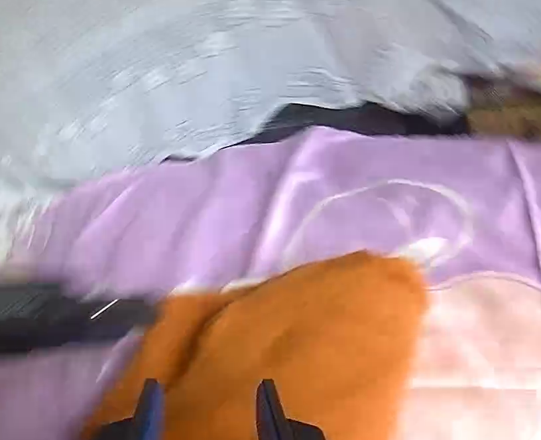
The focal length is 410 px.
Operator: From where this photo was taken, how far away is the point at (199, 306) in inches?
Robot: 9.8 in
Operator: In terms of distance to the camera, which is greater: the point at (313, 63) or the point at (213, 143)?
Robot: the point at (213, 143)
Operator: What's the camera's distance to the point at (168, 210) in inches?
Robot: 19.1 in
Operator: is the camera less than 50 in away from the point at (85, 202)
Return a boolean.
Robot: true
